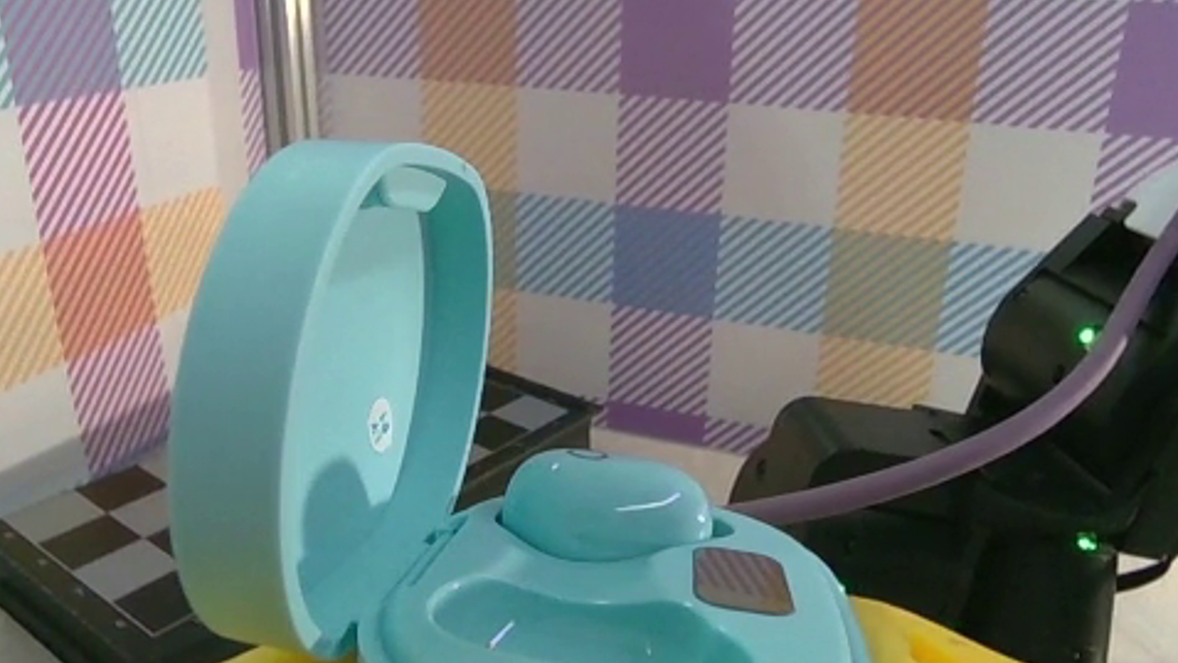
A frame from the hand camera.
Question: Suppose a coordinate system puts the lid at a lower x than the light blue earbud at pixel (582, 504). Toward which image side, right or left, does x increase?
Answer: Right.

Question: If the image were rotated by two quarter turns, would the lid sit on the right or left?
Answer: Right.

